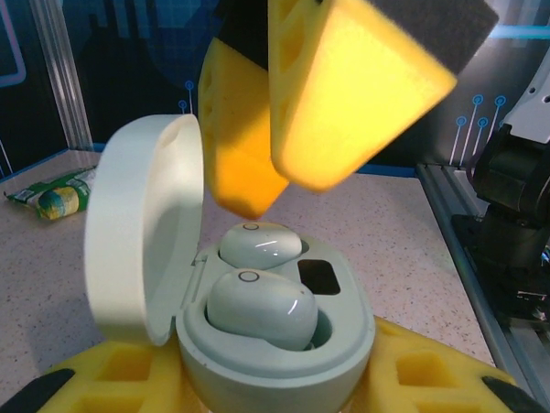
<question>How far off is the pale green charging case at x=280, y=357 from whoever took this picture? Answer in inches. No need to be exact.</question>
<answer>2 in</answer>
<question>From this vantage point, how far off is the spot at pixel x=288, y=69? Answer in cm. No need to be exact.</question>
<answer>8 cm</answer>
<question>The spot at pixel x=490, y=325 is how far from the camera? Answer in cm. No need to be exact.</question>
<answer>33 cm</answer>
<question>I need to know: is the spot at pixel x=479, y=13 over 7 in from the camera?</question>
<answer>no</answer>
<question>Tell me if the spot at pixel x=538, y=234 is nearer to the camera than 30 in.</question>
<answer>yes</answer>
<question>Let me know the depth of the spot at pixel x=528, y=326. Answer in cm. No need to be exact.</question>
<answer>33 cm</answer>
